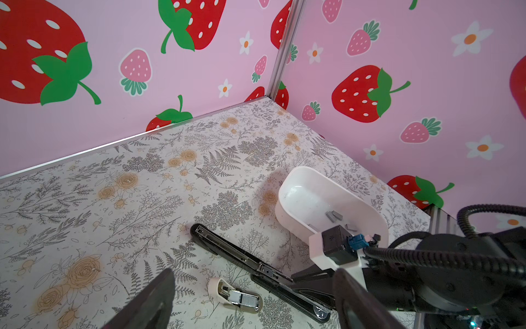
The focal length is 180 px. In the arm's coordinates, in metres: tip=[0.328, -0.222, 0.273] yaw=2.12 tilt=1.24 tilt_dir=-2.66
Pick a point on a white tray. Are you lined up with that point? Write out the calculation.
White tray: at (350, 196)
Going straight down, the gripper lands: below the picture
Gap right in the picture ~ 0.284 m
Gap up in the picture ~ 0.242 m
Picture right, in the arm's axes = (cos(yaw), sin(yaw)) = (cos(2.12), sin(2.12)) = (-0.522, 0.853)
Picture up, in the arm's axes = (-sin(yaw), cos(yaw)) = (-0.853, -0.522)
Move = gap right * picture right + gap up * picture up = 0.284 * (-0.522, 0.853) + 0.242 * (-0.853, -0.522) = (-0.355, 0.116) m
New position = tip + move = (0.328, -0.222) + (-0.355, 0.116) = (-0.027, -0.106) m
Length of the move = sqrt((-0.355)**2 + 0.116**2) = 0.373 m
Lined up (within 0.02 m)? 0.373 >= 0.02, so no
